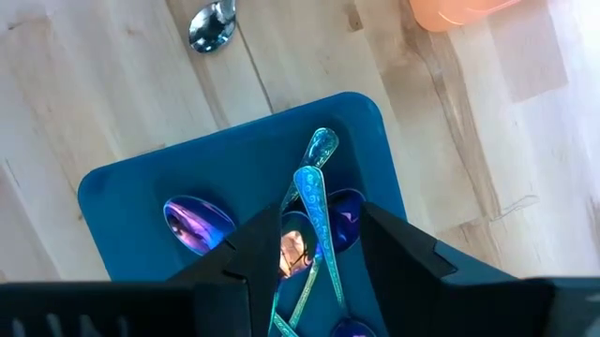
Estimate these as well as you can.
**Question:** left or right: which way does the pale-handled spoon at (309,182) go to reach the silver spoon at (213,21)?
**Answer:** Left.

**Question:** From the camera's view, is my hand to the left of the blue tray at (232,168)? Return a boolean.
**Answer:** False

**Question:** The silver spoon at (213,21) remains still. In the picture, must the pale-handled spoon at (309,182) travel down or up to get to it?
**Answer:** Up.

